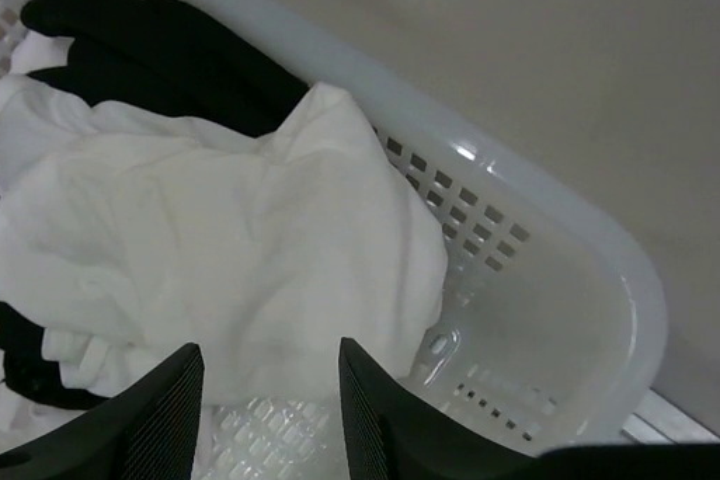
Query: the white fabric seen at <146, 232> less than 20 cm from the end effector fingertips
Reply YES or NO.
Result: YES
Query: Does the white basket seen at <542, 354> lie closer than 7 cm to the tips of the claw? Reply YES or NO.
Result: NO
